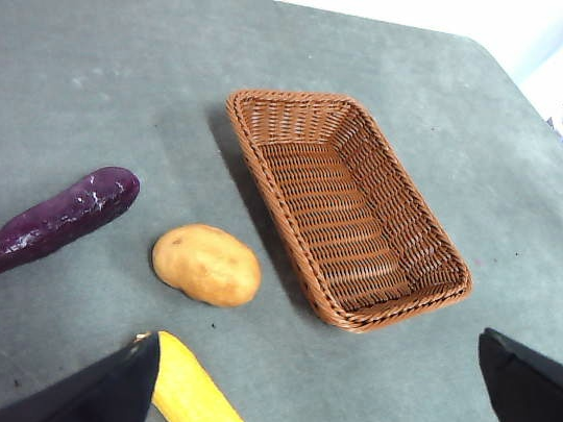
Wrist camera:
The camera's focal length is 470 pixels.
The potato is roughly 6.2cm across.
